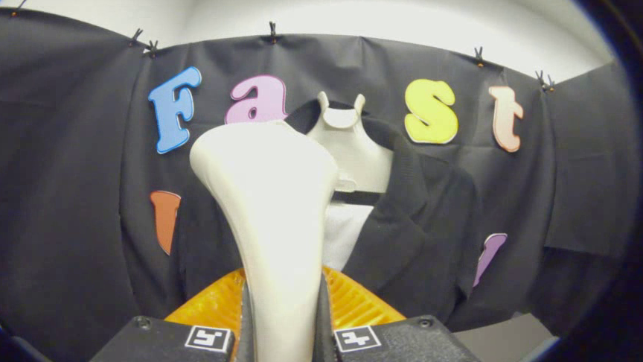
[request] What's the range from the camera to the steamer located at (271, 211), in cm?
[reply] Somewhere near 12.2 centimeters.
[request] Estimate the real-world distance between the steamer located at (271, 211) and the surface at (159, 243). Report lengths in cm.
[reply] Best guess: 90.4 centimeters.
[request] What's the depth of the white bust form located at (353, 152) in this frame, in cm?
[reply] Approximately 28.2 centimeters.
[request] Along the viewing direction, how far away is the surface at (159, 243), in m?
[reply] That's 0.748 meters.
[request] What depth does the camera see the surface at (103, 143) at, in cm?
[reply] Roughly 60.3 centimeters from the viewpoint.
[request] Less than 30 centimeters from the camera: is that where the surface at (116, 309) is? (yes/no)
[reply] No
